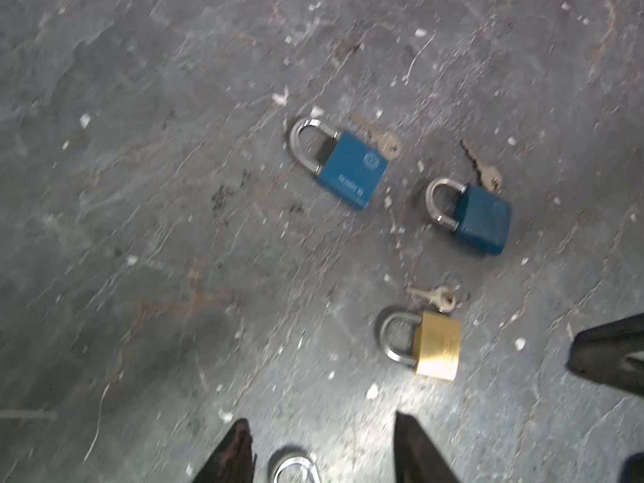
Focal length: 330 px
If one sentence says the brass lock is not left of centre and another says the brass lock is not right of centre, which sentence is wrong, the second or the first?

the second

A point further along the ray from the smaller blue padlock at column 480, row 222 past the larger blue padlock at column 349, row 175 lies on which side of the larger blue padlock at column 349, row 175, left or right?

left

Reading the photo right to left like a line of Arabic text, do you come to the brass lock before or after the photo's centre?

before

Treating the image as a 2D array with row 0 at the bottom, is the brass lock in a higher-numbered row than the larger blue padlock at column 349, row 175?

no

With x increasing rightward in the image, would sorting the list [the larger blue padlock at column 349, row 175, the smaller blue padlock at column 480, row 222] by ascending x leave it unchanged?

yes

